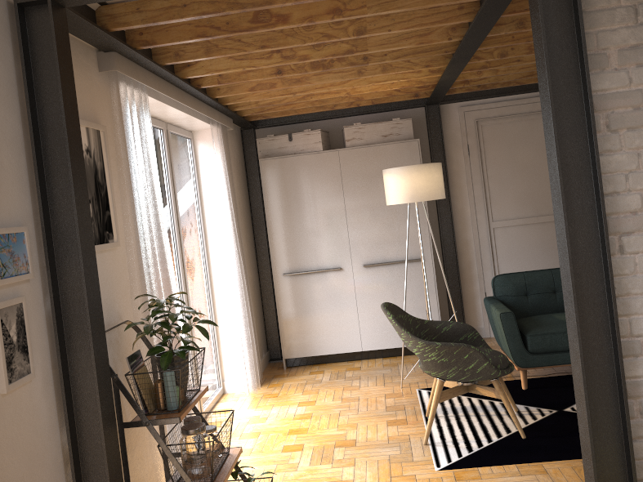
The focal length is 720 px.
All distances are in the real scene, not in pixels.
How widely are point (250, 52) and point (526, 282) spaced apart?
3.07 metres

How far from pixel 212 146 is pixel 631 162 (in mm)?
4151

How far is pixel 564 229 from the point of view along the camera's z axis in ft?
8.05

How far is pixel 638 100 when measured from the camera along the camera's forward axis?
8.22 feet

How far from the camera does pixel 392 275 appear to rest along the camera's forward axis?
22.2 ft

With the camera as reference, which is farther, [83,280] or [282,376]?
[282,376]

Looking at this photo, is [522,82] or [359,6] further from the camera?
[522,82]

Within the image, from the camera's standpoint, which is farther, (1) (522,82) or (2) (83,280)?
(1) (522,82)

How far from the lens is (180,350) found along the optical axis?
10.3 ft

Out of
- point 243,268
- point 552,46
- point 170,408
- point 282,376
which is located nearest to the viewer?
point 552,46

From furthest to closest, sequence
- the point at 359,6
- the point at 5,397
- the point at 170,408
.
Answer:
the point at 359,6, the point at 170,408, the point at 5,397

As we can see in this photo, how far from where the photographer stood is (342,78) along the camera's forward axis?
5.18 metres

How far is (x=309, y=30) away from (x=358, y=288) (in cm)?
333

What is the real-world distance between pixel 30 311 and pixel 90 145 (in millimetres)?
936

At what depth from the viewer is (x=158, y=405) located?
9.93 feet

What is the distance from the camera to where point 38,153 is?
2.59 metres

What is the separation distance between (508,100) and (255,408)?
12.8 ft

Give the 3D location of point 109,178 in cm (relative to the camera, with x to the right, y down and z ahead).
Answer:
(-99, -29, 335)

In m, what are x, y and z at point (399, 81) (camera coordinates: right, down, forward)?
(0.60, -1.23, 5.57)

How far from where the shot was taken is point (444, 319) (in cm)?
732

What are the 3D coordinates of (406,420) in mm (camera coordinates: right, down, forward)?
(567, 1200, 4918)

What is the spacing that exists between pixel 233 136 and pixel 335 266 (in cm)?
156

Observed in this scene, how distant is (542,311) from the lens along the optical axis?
18.9ft
